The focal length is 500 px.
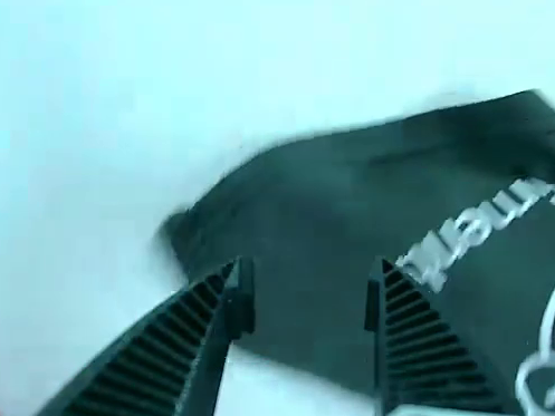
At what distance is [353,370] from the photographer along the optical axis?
23.6 centimetres

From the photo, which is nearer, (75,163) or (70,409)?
(70,409)

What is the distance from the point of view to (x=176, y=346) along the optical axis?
3.90 inches

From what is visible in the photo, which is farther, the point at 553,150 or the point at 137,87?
the point at 137,87

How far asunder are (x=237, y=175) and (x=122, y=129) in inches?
2.92

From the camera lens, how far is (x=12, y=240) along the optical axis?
285mm

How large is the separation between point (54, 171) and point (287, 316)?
6.16 inches

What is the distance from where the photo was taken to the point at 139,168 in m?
0.276

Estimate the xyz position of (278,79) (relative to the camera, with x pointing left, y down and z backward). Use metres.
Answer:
(-0.001, -0.068, -0.268)

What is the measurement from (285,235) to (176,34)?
133 millimetres

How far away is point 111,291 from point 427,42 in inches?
8.18

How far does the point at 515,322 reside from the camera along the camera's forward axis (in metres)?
0.225

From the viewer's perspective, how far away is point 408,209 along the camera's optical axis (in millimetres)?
242

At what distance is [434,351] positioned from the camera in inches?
3.69

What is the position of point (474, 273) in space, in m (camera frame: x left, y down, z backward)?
(-0.090, 0.030, -0.231)

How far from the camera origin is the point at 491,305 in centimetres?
22.8

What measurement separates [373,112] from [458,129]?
1.64 inches

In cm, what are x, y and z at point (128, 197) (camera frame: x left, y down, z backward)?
(8.1, -0.5, -27.4)

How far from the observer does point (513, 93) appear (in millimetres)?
242

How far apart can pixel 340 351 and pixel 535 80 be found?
0.521 feet

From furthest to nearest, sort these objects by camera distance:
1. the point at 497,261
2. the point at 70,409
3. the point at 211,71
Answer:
the point at 211,71
the point at 497,261
the point at 70,409

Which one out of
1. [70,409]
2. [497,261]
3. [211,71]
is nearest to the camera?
[70,409]

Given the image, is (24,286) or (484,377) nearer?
(484,377)
